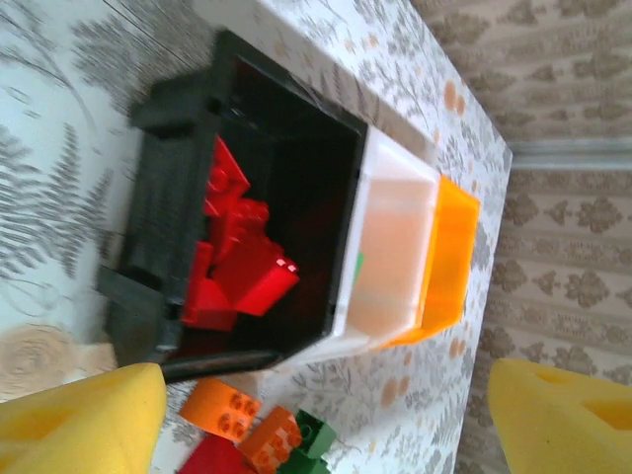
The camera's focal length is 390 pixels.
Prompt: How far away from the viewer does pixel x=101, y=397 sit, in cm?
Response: Roughly 7.3 centimeters

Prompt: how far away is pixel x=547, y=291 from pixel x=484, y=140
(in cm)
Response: Roughly 33.5 centimeters

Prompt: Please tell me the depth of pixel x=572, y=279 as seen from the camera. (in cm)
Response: Roughly 72.7 centimeters

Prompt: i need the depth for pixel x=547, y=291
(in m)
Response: Roughly 0.749 meters

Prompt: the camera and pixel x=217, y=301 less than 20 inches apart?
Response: Yes

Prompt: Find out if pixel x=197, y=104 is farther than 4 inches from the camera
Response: Yes

